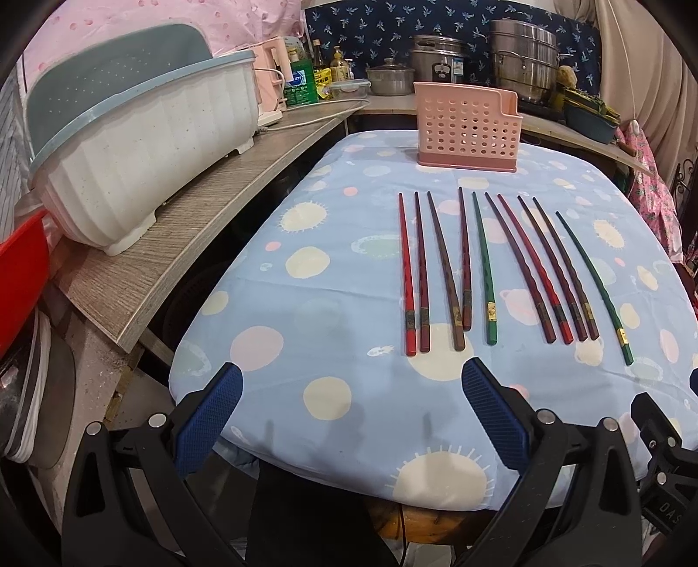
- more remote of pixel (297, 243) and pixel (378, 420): Pixel (297, 243).
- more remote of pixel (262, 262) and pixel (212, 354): Pixel (262, 262).
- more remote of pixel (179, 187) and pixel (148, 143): Pixel (179, 187).
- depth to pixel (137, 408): 21.8 cm.
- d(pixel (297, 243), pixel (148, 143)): 22.8 cm.
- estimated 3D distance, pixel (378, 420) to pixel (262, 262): 20.9 cm.
